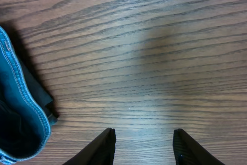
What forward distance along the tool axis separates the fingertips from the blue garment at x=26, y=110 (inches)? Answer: About 3.2 in, forward only.
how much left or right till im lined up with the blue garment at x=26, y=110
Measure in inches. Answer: Maybe 5.8 in left.
